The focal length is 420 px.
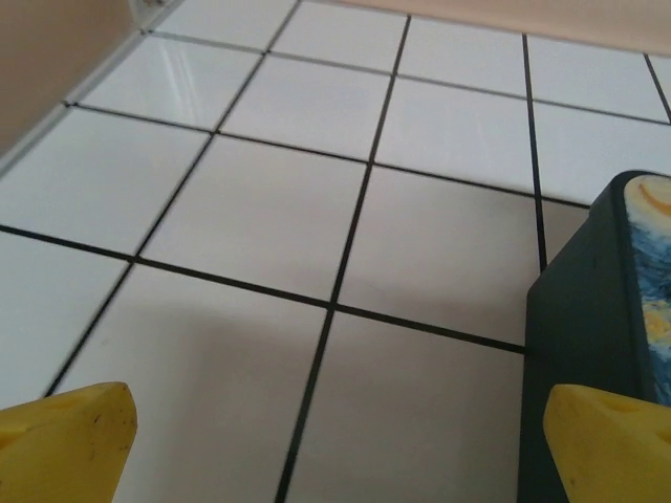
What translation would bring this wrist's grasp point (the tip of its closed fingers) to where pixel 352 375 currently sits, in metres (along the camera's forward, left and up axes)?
(0.081, -0.007, -0.017)

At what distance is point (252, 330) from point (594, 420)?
0.137 meters

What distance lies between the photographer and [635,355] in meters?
0.106

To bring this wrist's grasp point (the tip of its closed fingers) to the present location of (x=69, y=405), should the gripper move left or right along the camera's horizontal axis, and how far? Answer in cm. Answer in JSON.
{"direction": "left", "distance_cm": 5.2}

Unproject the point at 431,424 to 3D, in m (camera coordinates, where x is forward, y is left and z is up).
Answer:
(0.164, -0.039, -0.068)

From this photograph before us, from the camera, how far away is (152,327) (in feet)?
0.601

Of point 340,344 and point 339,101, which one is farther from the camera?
point 339,101

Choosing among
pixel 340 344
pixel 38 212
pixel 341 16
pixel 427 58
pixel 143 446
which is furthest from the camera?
pixel 341 16

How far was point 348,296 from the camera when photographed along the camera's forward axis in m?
0.197

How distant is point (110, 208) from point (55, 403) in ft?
0.546

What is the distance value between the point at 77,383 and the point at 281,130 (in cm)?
17.9

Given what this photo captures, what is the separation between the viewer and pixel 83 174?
23.5 centimetres

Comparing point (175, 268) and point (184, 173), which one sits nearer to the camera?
point (175, 268)

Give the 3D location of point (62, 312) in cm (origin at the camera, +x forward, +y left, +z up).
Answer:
(18.5, 12.2, -2.7)

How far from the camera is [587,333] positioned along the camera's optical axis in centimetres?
13.3

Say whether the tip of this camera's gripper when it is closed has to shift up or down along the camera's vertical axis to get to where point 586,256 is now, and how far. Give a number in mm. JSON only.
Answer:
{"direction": "up", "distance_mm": 33}

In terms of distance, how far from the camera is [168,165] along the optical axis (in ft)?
0.798

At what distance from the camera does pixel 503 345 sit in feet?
0.609

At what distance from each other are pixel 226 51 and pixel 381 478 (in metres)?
0.308

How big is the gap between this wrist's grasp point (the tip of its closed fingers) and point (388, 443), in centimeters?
7.9

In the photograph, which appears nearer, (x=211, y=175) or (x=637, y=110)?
(x=211, y=175)

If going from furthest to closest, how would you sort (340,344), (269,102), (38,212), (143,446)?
(269,102) → (38,212) → (340,344) → (143,446)

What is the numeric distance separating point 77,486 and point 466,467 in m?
0.132

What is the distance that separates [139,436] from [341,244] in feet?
0.401

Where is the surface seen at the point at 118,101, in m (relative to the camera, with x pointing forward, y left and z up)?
(0.277, 0.144, 0.103)

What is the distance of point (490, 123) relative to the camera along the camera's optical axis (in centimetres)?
28.1

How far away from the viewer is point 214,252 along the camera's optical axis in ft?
0.683
